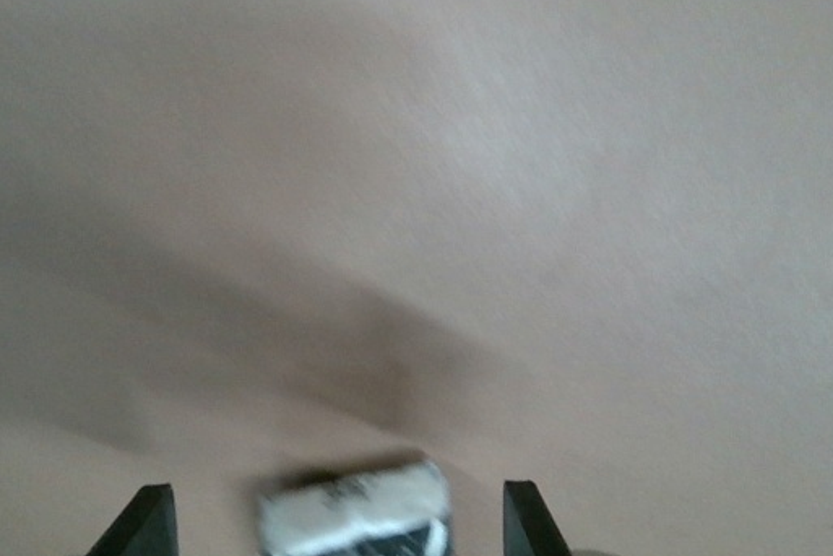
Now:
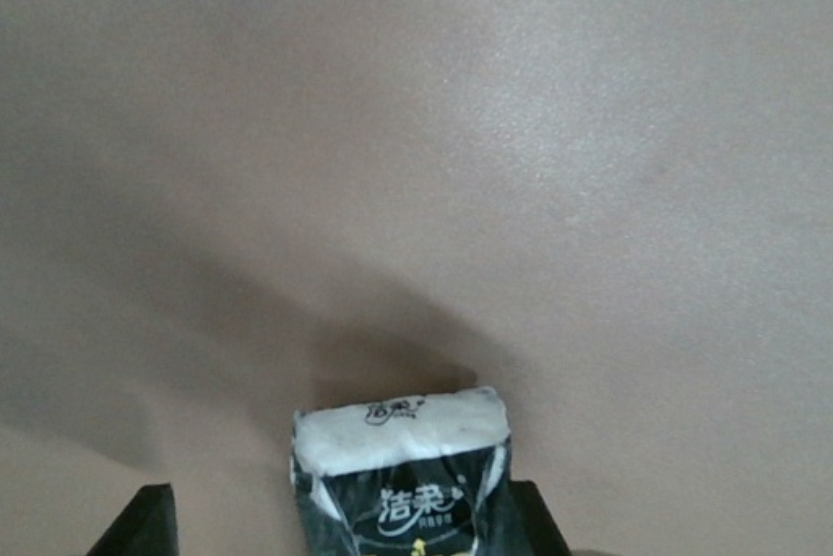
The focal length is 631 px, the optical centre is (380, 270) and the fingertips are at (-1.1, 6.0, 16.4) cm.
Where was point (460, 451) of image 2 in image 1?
[405, 527]
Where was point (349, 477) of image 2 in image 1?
out of view
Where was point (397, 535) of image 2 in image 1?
out of view
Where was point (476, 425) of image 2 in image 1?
[418, 502]
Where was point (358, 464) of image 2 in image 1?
[317, 546]
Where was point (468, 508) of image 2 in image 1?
out of view
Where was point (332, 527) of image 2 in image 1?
out of view
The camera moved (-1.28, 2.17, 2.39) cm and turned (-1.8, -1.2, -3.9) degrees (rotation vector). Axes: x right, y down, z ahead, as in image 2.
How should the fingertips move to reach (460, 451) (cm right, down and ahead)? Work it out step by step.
Match in image 1: (405, 527)
Lens distortion: small
With the camera's turn undone = (405, 527) rotated by (1.8, 1.2, 3.9) degrees = (401, 506)
Parallax in x = 401 − 460 = -59 px
Pixels from centre = 401 − 380 = 21 px
Depth = (focal length × move right − pixels from centre × move ahead) ÷ parallax = (631 × (-1.28) − 21 × 2.39) ÷ (-59) = (-807.68 − 50.19) ÷ (-59) = -857.87 ÷ (-59) = 14.5 cm
Right of the camera = (x − centre x) × depth ÷ focal length = (460 − 380) × 14.5 ÷ 631 = 1.8 cm
Down from the camera = (y − centre y) × depth ÷ focal length = (451 − 270) × 14.5 ÷ 631 = 4.2 cm
Offset = (right, down, depth) − fingertips = (1.8, 4.2, 14.5) − (-1.1, 6.0, 16.4) = (2.9, -1.8, -1.9) cm
Would the fingertips close on that exact spot? no
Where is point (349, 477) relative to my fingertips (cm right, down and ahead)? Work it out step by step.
Match in image 1: out of view, so can't triangulate
Depth ≈ 14.3 cm
Right of the camera = (x − centre x) × depth ÷ focal length = (349 − 380) × 14.3 ÷ 631 = -0.7 cm
Down from the camera = (y − centre y) × depth ÷ focal length = (477 − 270) × 14.3 ÷ 631 = 4.7 cm
Offset = (right, down, depth) − fingertips = (-0.7, 4.7, 14.3) − (-1.1, 6.0, 16.4) = (0.4, -1.3, -2.1) cm
Would the fingertips close on that exact spot? maybe
